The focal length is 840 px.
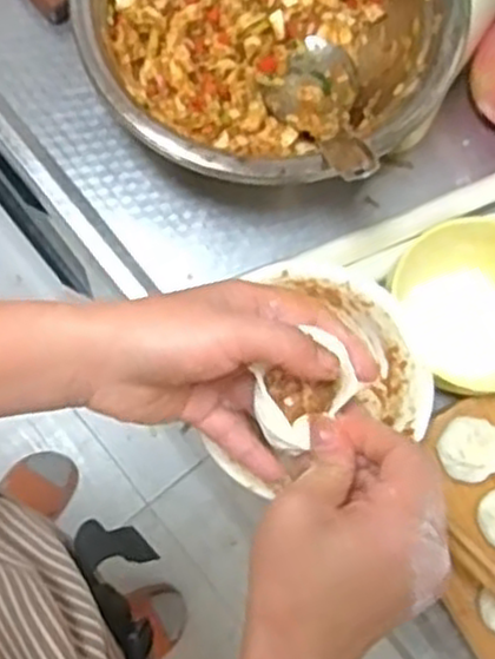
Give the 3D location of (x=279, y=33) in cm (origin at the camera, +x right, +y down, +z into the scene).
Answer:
(2.1, -21.9, 63.2)

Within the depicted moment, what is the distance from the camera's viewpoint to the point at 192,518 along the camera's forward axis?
1.364 m

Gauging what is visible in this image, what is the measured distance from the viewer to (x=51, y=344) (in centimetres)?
35.0

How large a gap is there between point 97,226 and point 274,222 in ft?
0.425

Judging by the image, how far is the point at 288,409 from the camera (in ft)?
1.291

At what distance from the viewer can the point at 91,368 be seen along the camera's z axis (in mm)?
351

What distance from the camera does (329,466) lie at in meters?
0.378

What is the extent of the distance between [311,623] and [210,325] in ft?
0.407

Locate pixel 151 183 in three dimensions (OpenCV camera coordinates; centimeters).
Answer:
(-7.3, -10.9, 62.1)

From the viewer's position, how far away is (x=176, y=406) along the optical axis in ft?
1.286

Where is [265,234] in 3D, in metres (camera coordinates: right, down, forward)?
(0.011, -0.069, 0.620)

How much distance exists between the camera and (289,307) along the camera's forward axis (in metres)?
0.392

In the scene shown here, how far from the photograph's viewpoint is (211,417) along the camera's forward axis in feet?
1.336

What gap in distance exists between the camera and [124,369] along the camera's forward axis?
0.351 metres
